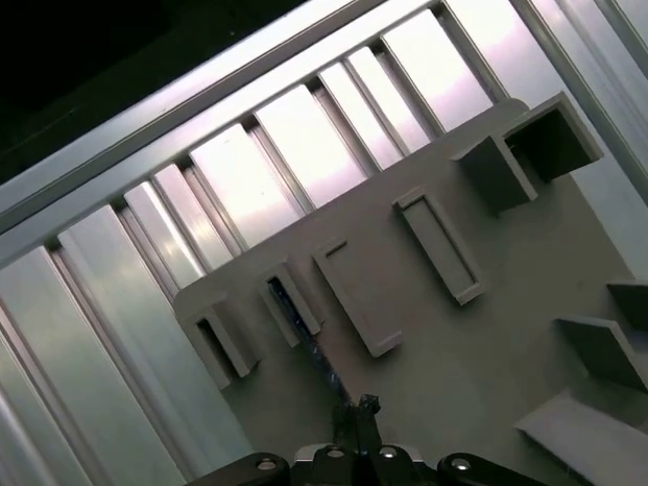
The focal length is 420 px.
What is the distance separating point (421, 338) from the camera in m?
0.202

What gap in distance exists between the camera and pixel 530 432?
0.192m

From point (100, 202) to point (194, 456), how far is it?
13.6cm

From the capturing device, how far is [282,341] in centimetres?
20.2

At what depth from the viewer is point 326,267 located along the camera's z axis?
19.3 centimetres

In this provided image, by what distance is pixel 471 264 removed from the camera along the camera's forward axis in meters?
0.194

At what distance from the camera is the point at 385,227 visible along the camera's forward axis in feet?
0.675

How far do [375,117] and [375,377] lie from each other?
13.2 cm

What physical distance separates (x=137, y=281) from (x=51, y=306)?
45 mm

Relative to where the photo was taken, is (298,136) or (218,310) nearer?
(218,310)

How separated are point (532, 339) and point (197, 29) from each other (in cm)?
105.0

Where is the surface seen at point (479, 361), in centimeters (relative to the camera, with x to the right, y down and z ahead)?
(7.7, 5.9, 20.2)

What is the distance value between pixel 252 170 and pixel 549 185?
5.96 inches

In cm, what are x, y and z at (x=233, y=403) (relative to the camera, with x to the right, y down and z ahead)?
(-4.4, 7.8, 20.0)

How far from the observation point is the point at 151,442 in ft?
0.661

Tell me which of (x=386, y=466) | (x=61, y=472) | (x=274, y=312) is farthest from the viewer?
(x=61, y=472)

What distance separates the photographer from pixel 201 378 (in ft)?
0.668

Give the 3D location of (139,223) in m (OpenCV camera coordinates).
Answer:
(-0.094, -0.010, 0.211)

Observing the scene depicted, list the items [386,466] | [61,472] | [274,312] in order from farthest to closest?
[61,472] → [274,312] → [386,466]

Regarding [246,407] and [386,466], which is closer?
[386,466]

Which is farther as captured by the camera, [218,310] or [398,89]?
[398,89]

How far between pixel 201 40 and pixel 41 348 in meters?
0.960

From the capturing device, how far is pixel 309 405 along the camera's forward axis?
7.88 inches
